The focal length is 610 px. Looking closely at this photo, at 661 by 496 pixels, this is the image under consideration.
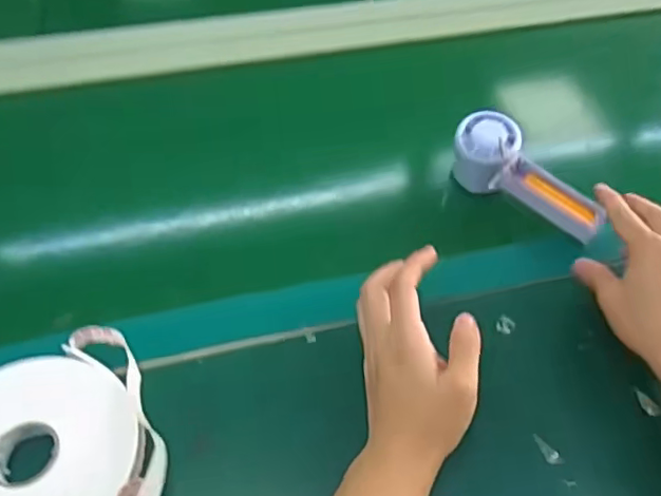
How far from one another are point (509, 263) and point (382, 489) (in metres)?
0.310

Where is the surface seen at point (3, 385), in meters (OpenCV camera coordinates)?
(-0.222, 0.094, 0.447)

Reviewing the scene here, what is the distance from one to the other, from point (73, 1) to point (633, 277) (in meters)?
1.042

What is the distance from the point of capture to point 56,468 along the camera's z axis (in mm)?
420

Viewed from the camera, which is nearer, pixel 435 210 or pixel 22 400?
pixel 22 400

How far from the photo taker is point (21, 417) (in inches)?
17.38

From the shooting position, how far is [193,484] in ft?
1.408

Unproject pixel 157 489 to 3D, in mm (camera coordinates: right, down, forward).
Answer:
(-108, 154, 409)

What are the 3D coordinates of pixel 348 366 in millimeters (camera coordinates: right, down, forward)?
(17, 92, 480)

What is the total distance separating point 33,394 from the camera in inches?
17.61

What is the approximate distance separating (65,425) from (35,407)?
0.026 m

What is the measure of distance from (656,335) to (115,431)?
37.2cm

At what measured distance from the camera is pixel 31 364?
45.5cm

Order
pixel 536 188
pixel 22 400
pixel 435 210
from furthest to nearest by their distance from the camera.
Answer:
pixel 435 210 > pixel 536 188 > pixel 22 400

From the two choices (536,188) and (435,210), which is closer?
(536,188)

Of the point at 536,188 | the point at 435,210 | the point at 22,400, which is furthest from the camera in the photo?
the point at 435,210

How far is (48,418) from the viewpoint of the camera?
439 mm

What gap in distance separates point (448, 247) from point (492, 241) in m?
0.046

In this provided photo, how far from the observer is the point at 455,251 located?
621 millimetres

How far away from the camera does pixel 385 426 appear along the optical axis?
385 mm

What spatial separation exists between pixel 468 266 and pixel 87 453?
14.87 inches

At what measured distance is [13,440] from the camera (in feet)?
1.433
